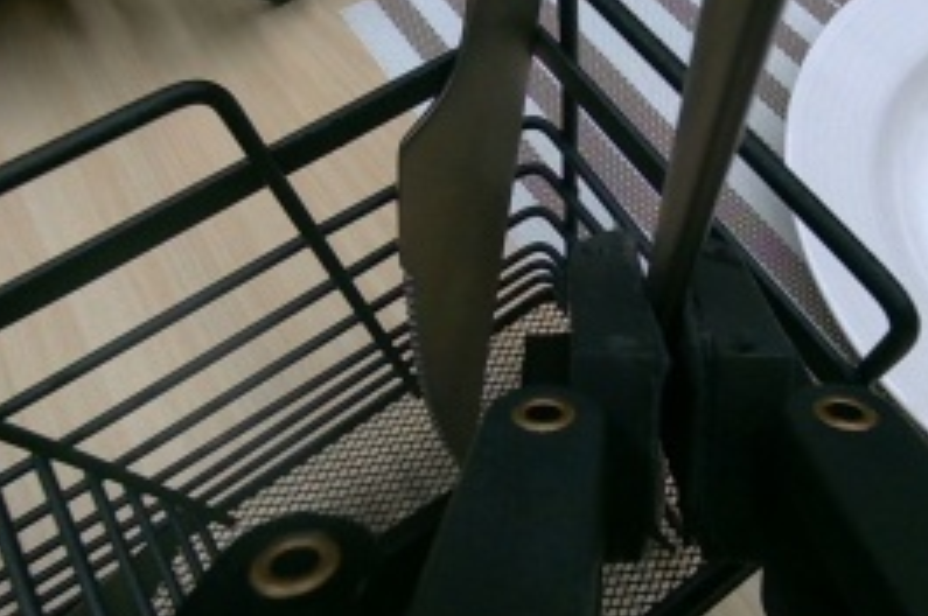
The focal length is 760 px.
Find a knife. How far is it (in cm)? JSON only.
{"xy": [460, 145], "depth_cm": 12.2}
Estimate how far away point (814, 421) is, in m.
0.07
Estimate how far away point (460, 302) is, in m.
0.14
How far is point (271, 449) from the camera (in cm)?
20.6
